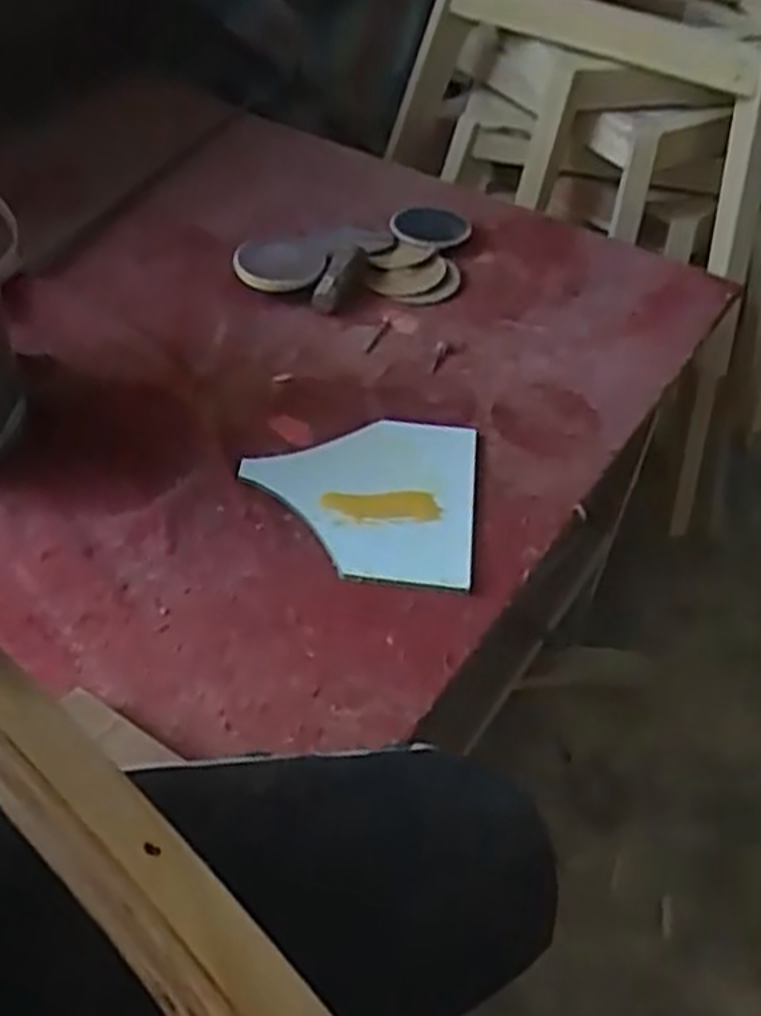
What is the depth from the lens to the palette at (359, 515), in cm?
79.8
